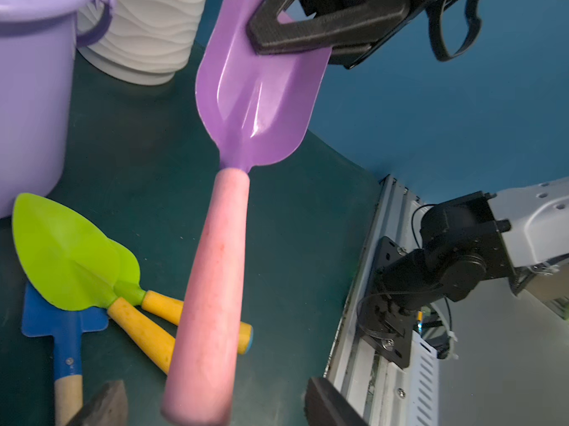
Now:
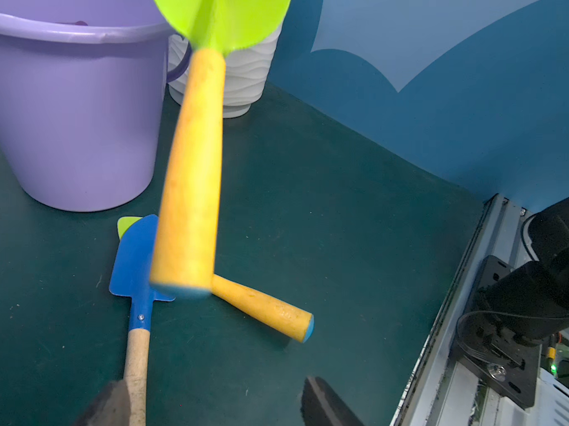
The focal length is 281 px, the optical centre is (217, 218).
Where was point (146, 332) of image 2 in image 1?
[77, 378]
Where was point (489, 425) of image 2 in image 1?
[381, 388]
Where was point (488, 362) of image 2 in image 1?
[382, 338]
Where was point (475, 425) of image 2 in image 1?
[372, 389]
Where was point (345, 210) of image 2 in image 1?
[274, 199]
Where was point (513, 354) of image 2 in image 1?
[398, 326]
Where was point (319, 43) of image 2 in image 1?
hidden
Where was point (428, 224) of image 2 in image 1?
[341, 208]
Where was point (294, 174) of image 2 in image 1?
hidden
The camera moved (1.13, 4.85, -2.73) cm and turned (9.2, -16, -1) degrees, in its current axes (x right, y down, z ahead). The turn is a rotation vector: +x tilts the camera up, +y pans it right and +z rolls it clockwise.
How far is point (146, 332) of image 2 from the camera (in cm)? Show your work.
Match in image 1: (77, 378)
Lens distortion: small, but non-square pixels can throw off triangulation
Estimated depth ~ 22.4 cm
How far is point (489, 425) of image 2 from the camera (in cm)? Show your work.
Match in image 1: (381, 388)
Lens distortion: small, but non-square pixels can throw off triangulation
Estimated depth ~ 24.1 cm
